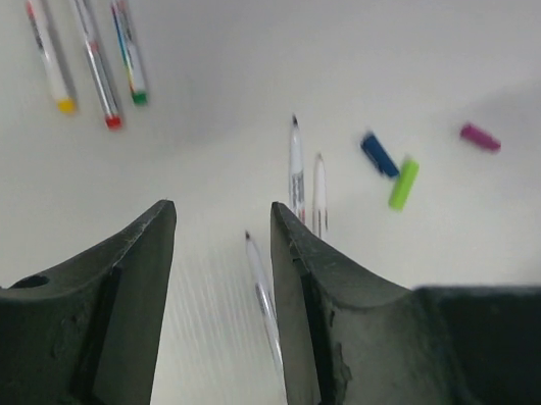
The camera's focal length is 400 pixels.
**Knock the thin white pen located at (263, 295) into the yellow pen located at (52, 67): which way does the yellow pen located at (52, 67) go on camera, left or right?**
left

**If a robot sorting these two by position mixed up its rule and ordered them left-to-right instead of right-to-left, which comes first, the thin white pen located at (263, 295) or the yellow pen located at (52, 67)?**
the yellow pen

